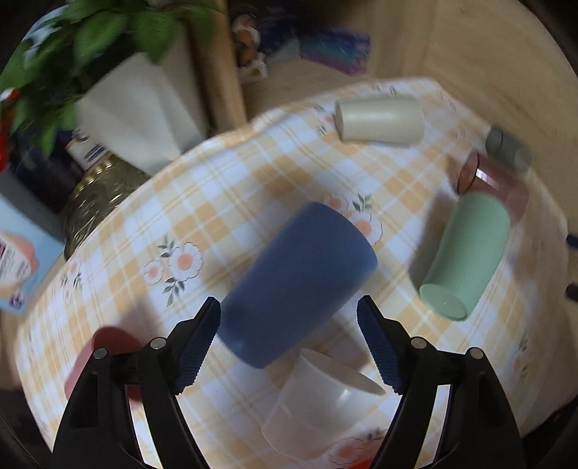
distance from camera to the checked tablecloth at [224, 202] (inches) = 8.7
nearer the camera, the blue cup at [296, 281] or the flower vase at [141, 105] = blue cup
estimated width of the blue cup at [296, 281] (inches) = 2.4
